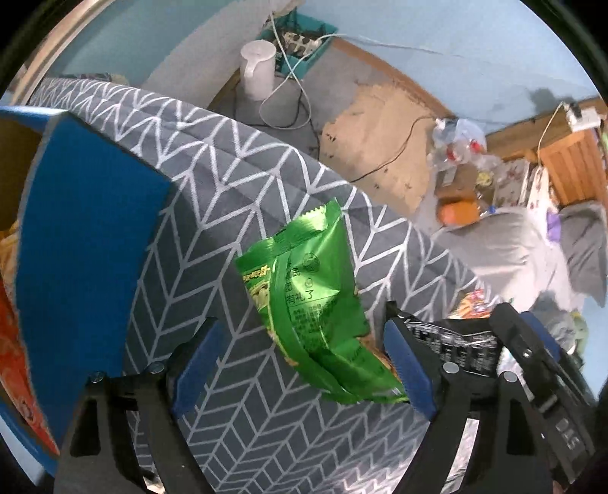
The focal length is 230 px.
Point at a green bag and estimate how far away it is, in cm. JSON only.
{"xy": [298, 278], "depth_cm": 10.8}
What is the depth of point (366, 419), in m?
0.175
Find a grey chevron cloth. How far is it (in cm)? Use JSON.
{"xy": [258, 431], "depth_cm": 16.0}
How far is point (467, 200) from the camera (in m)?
0.770
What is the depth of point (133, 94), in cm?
12.2
